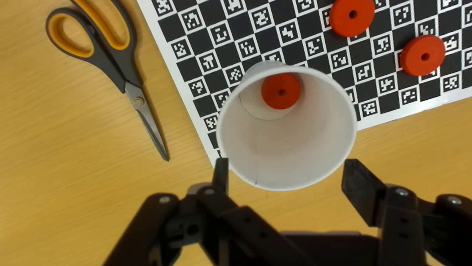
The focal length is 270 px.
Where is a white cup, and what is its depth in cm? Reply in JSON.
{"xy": [291, 148], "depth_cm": 22.6}
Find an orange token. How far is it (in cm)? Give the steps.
Pixel: (273, 96)
Edge pixels: (261, 91), (300, 91)
Apparent size = 300 - 261 = 39 px
Physical size ≈ 3.7 cm
Distance from the camera = focal length * physical size / apparent size = 270 * 3.7 / 39 = 25.6 cm
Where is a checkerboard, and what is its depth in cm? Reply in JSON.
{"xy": [191, 67], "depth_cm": 26.4}
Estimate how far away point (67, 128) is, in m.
0.308
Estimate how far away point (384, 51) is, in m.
0.256
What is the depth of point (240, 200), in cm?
37.0
